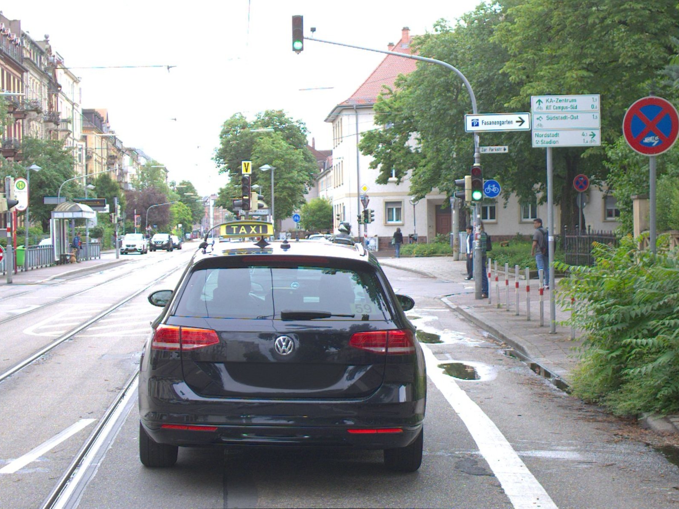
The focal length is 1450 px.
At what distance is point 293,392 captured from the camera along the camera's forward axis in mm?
8150

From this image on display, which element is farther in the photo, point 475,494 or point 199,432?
point 475,494

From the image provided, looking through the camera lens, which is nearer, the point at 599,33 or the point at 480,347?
the point at 480,347

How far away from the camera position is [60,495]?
8493 mm

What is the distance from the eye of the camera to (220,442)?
26.3ft

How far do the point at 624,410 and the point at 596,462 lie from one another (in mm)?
2740

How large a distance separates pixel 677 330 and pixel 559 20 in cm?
3010

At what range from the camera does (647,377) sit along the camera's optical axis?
497 inches

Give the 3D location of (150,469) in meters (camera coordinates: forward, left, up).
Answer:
(8.15, 1.06, -1.20)

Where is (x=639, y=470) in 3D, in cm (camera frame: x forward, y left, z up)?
(992, -204, -146)

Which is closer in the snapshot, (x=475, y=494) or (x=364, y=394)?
(x=364, y=394)

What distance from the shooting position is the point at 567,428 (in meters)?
12.0

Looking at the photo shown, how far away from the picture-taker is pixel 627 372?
13372 mm

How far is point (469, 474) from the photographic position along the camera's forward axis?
375 inches

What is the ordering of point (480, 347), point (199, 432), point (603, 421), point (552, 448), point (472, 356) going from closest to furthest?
point (199, 432) → point (552, 448) → point (603, 421) → point (472, 356) → point (480, 347)

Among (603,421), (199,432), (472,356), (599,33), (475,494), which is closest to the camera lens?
(199,432)

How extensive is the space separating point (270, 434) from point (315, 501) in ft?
1.86

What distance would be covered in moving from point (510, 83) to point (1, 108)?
36013 mm

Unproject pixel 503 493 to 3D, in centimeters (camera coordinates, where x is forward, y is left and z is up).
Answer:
(883, -99, -144)

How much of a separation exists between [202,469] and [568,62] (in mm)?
36564

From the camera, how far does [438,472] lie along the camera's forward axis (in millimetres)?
9585

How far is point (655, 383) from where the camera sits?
41.3 ft

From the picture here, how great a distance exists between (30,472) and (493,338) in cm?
1391
